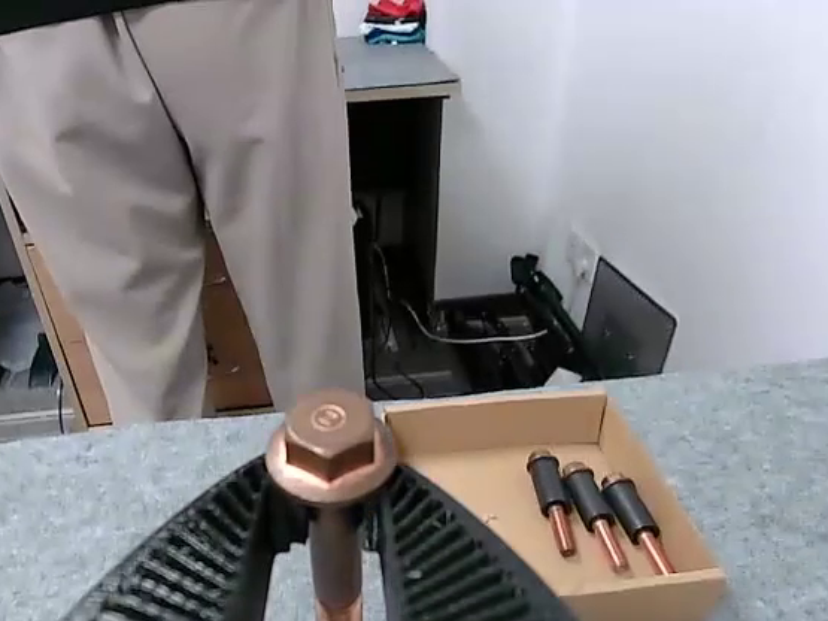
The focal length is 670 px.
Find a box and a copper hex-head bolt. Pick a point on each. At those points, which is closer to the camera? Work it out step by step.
Box: pixel (473, 444), depth: about 46.7 cm
Copper hex-head bolt: pixel (330, 456), depth: about 11.0 cm
Comparison: 11.0 < 46.7
Answer: copper hex-head bolt
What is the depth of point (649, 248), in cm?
129.8
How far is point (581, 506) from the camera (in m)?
0.417
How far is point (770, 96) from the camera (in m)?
0.939
